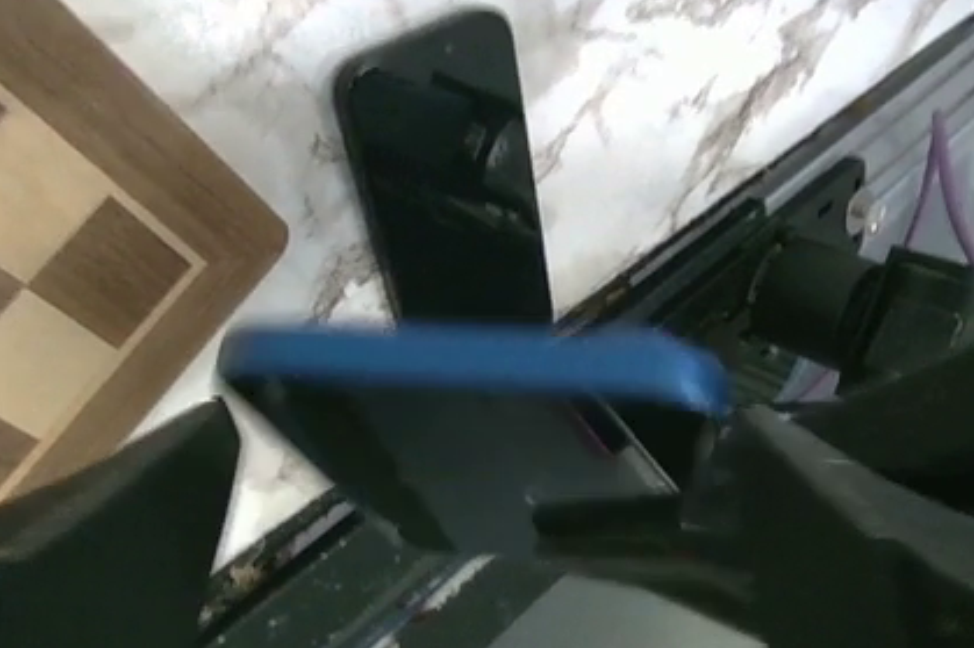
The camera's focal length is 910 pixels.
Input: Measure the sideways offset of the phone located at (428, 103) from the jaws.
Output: Left by 2.4 centimetres.
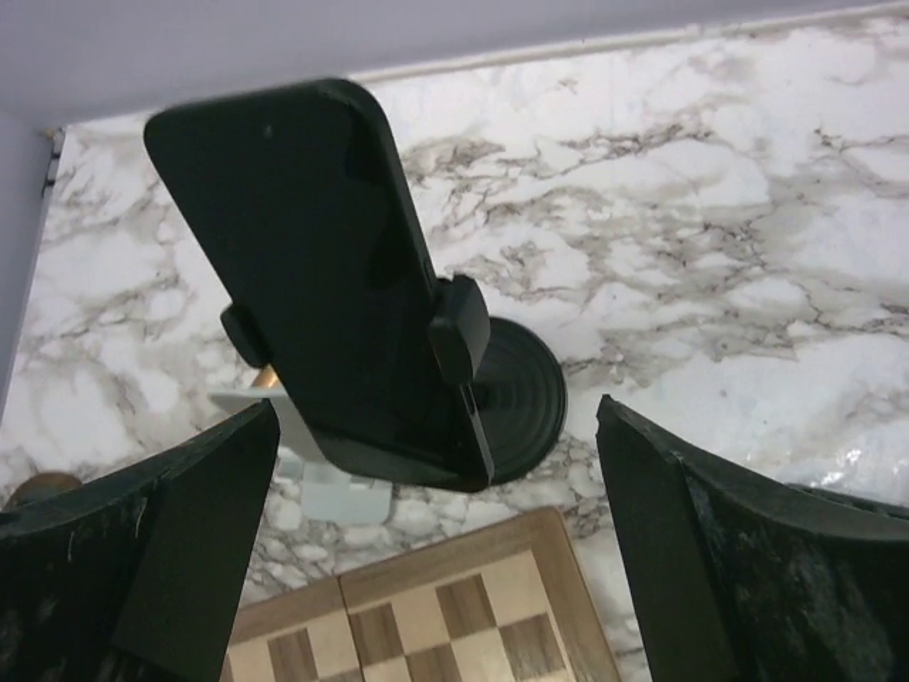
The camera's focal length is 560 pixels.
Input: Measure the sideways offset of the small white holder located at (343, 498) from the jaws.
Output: Left by 7.1 centimetres.
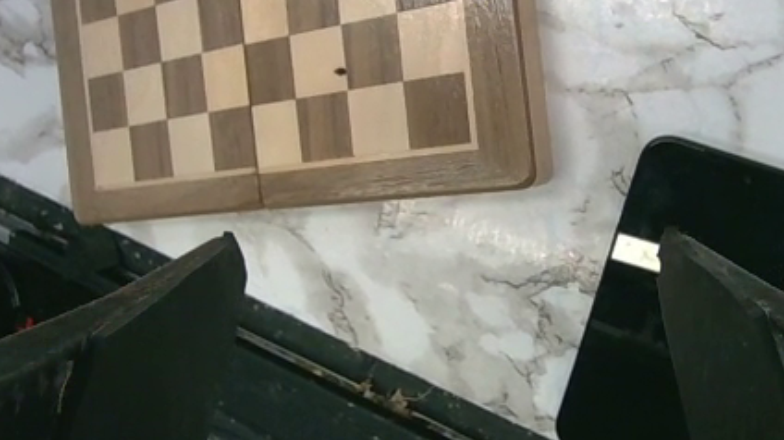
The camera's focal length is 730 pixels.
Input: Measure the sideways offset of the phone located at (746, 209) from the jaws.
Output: Right by 11.1 centimetres.
